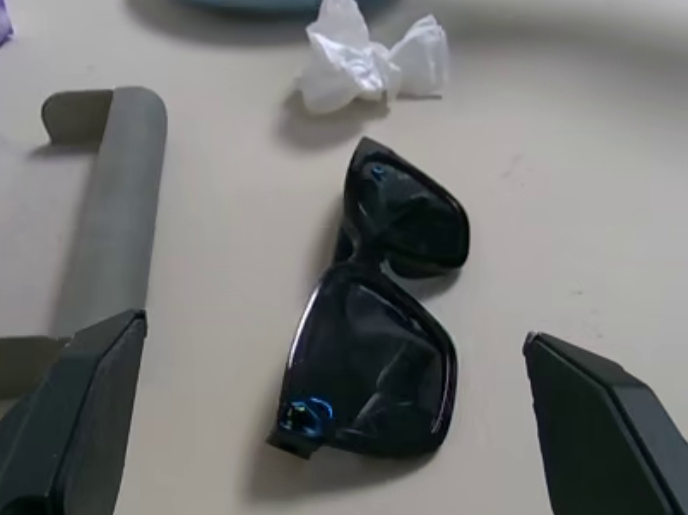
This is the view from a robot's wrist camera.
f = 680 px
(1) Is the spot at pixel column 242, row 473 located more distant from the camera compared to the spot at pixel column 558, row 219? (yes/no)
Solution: No.
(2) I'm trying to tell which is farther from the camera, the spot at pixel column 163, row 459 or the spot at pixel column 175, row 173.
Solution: spot at pixel column 175, row 173
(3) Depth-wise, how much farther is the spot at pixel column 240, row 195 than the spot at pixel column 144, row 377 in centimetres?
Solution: 7.8
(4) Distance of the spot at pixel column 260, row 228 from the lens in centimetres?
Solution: 28.5
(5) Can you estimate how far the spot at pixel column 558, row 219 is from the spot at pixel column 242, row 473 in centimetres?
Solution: 17.6
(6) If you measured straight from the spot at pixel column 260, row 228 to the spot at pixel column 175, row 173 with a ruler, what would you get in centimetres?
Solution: 5.8
